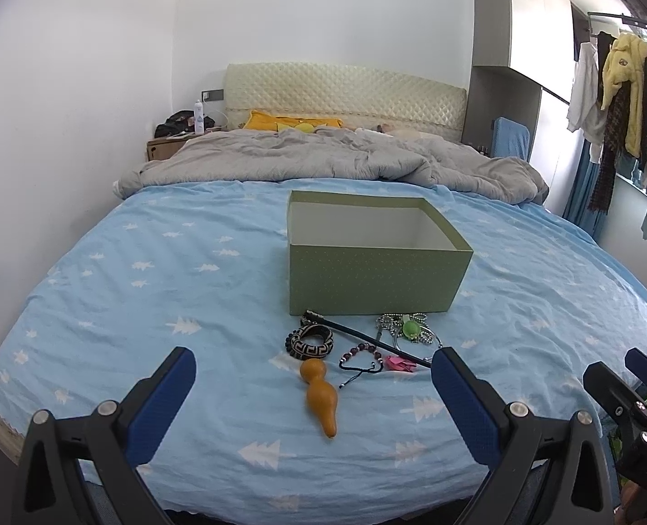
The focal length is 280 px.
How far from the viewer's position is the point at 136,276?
1.287ft

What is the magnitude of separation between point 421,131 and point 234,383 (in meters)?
2.016

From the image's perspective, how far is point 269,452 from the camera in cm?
20.4

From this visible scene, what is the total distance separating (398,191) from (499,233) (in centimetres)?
32.3

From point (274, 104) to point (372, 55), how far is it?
2.576 feet

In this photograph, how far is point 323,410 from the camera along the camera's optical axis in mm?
228

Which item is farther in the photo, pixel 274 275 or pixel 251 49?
pixel 251 49

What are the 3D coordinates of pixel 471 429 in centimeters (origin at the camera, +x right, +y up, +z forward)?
(4.8, -5.3, 6.8)

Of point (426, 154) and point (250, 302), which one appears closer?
point (250, 302)

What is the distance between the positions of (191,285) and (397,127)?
1.820m

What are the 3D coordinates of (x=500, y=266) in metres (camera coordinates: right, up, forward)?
(0.375, -0.006, 0.507)

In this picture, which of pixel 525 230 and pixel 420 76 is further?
pixel 420 76

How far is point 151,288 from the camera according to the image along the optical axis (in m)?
0.373

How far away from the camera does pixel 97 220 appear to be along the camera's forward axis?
1014mm

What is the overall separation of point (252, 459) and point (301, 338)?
0.155 m

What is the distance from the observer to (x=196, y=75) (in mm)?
1523

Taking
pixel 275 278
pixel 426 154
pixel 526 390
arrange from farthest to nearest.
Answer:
pixel 426 154, pixel 275 278, pixel 526 390

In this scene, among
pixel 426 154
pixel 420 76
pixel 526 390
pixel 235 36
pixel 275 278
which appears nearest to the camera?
pixel 526 390

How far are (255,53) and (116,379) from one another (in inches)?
80.06

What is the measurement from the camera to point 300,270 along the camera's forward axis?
320 millimetres

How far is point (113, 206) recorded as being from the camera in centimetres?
114.0

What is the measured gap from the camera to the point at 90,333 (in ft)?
0.897

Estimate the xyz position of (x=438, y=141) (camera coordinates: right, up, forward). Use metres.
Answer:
(0.654, 0.685, 1.376)
